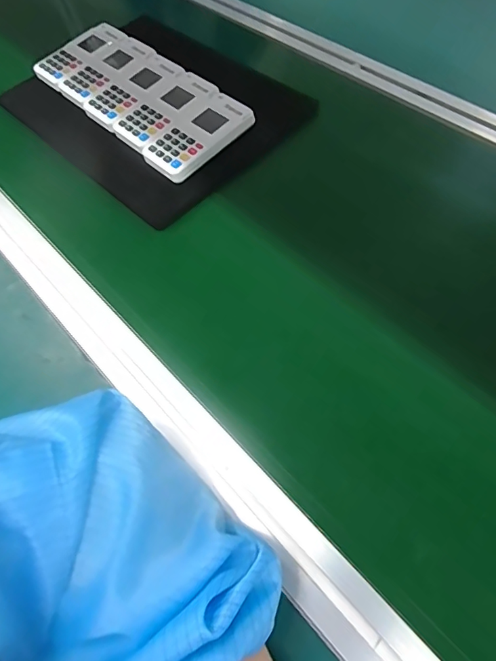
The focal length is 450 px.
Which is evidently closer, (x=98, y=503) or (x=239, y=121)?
(x=98, y=503)

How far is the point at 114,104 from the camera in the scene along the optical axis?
52.2cm

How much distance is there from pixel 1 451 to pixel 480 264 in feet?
2.336

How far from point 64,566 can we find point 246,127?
16.91 inches

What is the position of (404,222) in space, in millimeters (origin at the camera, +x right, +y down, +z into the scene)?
(286, -200, 782)

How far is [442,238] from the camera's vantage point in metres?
0.752

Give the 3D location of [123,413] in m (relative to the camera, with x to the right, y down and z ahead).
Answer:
(-0.081, 0.053, 0.309)

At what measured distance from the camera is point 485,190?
2.311ft

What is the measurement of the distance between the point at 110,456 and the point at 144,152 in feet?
1.094

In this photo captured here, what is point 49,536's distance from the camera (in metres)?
0.254

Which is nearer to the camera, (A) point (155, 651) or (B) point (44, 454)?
(A) point (155, 651)

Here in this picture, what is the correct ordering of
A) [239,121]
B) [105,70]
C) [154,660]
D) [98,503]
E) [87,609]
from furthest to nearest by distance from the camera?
[105,70], [239,121], [98,503], [87,609], [154,660]

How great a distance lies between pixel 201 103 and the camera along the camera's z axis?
1.612 ft

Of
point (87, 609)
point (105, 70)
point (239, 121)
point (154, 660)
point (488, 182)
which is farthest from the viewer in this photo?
point (488, 182)

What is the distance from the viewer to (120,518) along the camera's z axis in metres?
0.262

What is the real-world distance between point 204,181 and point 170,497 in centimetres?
32.2

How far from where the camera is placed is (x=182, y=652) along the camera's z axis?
22.1 cm

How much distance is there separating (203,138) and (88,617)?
0.416 m

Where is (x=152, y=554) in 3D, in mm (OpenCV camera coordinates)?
(-49, 116, 252)

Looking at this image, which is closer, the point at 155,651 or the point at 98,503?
the point at 155,651

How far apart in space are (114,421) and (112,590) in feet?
0.313

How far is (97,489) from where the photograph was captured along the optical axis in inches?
10.60

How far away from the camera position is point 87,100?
527mm
